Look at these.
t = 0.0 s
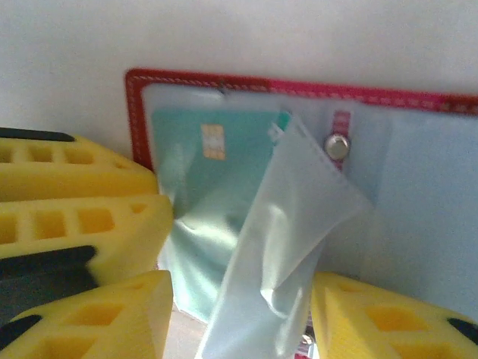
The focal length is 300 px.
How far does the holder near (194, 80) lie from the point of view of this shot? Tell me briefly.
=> Approximately 4.0 inches.
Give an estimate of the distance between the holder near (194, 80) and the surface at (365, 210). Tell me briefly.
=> Approximately 2.8 inches.
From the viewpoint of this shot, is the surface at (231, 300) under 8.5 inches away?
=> Yes
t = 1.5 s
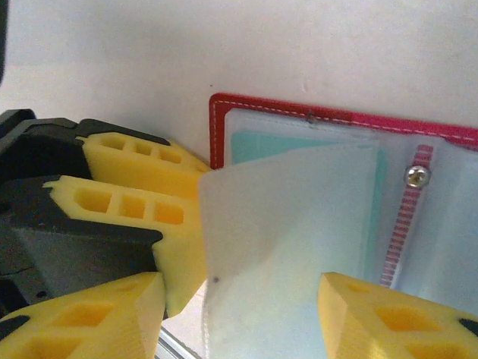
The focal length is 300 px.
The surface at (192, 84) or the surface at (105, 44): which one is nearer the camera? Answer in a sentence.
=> The surface at (192, 84) sits closer.
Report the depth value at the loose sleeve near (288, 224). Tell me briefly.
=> Around 3.9 inches.
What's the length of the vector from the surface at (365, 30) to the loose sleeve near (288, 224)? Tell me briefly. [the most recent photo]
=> Estimated: 2.5 inches.
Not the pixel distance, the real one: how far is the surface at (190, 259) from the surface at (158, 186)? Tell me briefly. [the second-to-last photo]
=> 1.3 inches
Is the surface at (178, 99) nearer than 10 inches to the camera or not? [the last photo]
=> Yes
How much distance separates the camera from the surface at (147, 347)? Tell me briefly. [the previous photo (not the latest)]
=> Around 2.9 inches.
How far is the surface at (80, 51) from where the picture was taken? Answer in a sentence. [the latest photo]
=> It's about 6.6 inches away.
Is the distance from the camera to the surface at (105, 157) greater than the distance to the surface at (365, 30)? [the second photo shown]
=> Yes
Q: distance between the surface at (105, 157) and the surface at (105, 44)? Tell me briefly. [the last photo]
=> About 2.9 inches apart.
